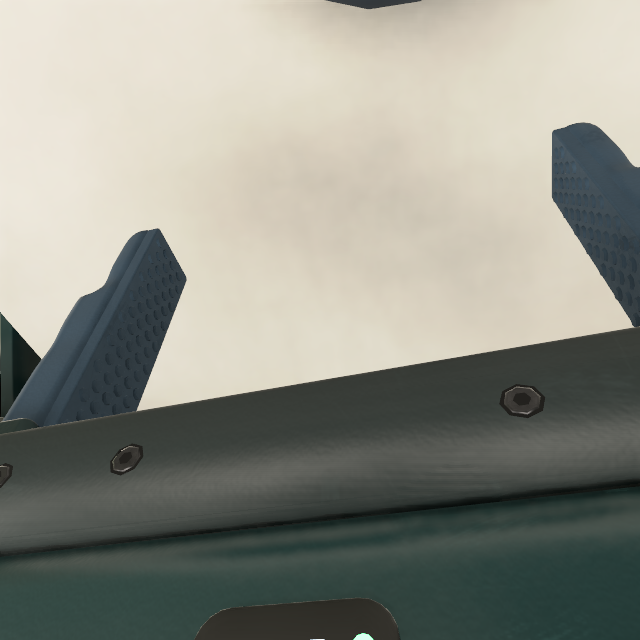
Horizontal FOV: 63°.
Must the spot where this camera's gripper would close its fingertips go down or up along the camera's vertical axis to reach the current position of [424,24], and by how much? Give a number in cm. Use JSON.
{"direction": "up", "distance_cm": 10.7}

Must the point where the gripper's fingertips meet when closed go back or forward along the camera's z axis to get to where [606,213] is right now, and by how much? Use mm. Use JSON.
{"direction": "back", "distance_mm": 43}

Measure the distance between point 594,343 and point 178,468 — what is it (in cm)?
5.3

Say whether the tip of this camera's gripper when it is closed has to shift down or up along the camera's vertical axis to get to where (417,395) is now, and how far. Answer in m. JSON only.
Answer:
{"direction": "down", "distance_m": 0.040}

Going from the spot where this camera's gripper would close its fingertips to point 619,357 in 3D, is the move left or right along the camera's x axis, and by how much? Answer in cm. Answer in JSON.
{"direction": "right", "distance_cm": 2.6}

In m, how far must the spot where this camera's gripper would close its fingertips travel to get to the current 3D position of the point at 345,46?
0.14

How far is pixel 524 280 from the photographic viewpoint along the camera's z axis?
0.33 metres

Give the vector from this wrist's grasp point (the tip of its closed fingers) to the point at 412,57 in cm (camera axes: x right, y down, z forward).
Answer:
(3.7, -9.6, 10.2)

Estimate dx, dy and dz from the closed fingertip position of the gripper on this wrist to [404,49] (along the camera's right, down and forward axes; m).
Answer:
(0.032, -0.099, 0.099)

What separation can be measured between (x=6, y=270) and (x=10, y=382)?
275 millimetres

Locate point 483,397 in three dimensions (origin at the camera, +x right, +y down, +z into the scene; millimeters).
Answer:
(19, 9, 60)

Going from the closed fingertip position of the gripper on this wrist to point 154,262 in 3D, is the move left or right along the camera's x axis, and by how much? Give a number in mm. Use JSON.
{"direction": "left", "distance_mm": 55}

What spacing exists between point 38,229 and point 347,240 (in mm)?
193

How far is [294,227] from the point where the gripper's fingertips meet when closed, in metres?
0.17

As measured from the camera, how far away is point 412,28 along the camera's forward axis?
0.24 metres

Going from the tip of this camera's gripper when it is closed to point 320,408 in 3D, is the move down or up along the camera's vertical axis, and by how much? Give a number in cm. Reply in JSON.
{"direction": "down", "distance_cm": 4.2}

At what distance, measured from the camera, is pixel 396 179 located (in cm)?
29.2

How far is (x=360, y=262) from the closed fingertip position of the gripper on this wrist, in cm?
18.2

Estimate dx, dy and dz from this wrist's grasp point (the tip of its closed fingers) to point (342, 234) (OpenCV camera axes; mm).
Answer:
(6, -21, 168)

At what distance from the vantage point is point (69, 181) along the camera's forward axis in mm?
301
